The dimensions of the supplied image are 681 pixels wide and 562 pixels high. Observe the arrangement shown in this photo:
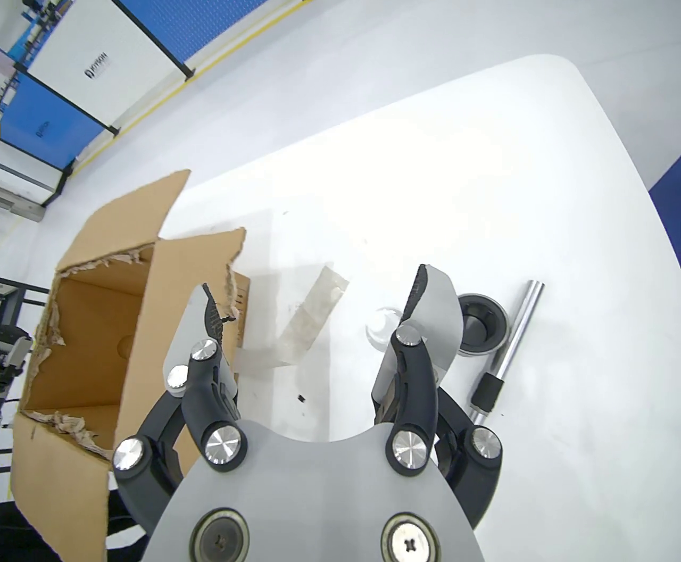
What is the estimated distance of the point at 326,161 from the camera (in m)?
0.43

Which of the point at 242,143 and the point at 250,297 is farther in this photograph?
the point at 242,143

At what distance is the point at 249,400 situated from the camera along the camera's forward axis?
0.36 meters

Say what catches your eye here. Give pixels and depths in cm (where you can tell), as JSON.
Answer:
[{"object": "black ring", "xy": [481, 325]}, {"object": "metal rod", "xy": [512, 345], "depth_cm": 23.4}]

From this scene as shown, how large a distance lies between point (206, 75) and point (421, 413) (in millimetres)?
3130

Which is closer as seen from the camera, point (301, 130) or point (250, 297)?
point (250, 297)

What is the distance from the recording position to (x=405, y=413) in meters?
0.07

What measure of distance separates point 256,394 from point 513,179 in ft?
1.42

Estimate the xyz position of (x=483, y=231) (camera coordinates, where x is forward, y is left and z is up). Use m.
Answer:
(0.286, -0.191, 0.054)

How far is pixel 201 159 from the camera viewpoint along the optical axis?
1877 millimetres

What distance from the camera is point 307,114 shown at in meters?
1.48

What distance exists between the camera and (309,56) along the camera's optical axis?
163.9 cm

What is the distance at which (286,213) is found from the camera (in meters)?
0.44

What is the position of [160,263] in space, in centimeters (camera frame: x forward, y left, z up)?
(27.5, 17.1, 1.5)

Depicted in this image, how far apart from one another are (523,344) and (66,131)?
4.60m

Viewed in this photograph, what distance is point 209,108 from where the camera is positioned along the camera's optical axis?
2061 millimetres

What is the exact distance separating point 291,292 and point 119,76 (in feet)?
11.30

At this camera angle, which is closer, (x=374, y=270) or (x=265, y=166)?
(x=374, y=270)
